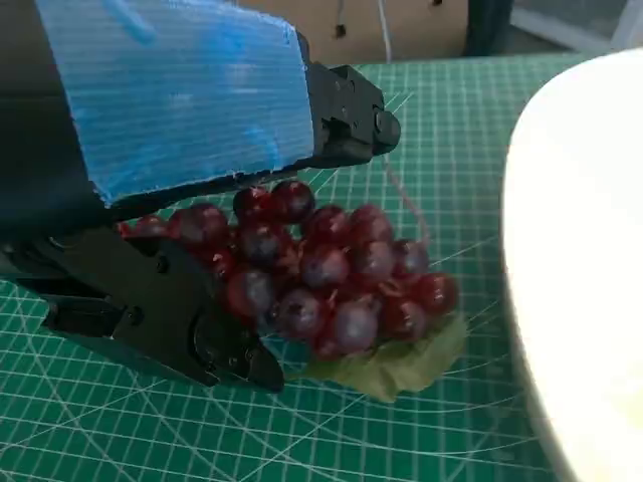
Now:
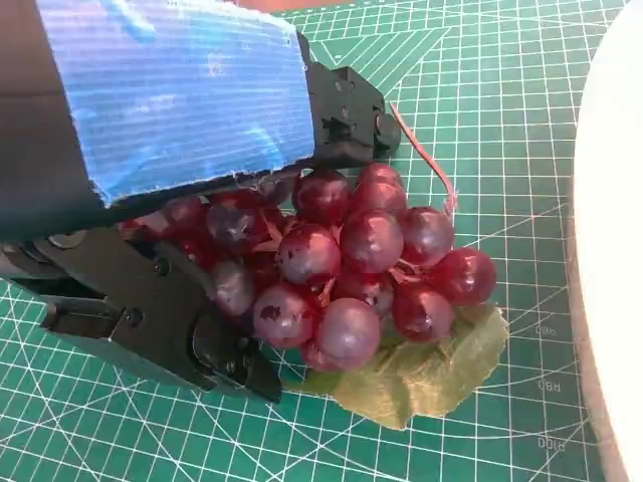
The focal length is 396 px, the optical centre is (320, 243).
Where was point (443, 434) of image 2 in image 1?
[417, 410]
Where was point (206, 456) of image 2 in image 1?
[219, 441]
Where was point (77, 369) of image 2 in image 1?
[94, 375]
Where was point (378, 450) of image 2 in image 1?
[366, 426]
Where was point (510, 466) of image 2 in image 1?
[468, 431]
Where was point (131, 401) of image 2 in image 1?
[148, 400]
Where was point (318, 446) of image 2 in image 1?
[317, 426]
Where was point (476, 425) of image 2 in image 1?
[442, 402]
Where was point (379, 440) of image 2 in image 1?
[366, 418]
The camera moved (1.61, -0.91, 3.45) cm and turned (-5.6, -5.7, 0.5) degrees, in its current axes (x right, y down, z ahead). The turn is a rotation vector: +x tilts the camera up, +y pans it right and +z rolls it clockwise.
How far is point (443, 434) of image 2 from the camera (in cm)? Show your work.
Match in image 1: (417, 410)
Lens distortion: small
Without the rotation = (417, 410) rotated by (5.6, 5.7, -0.5) degrees = (457, 369)
Disparity in y = 369 − 434 = -65 px
Pixels from centre = 369 − 243 = 126 px
Depth = (focal length × move down − pixels from centre × move ahead) / disparity = (396 × (-0.91) − 126 × 3.45) / (-65) = (-360.36 − 434.7) / (-65) = -795.06 / (-65) = 12.2 cm
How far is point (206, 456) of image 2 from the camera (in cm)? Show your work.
Match in image 1: (219, 441)
Lens distortion: small
Without the rotation = (219, 441) rotated by (5.6, 5.7, -0.5) degrees = (265, 392)
Disparity in y = 392 − 456 = -64 px
Pixels from centre = 392 − 243 = 149 px
Depth = (focal length × move down − pixels from centre × move ahead) / disparity = (396 × (-0.91) − 149 × 3.45) / (-64) = (-360.36 − 514.05) / (-64) = -874.41 / (-64) = 13.7 cm
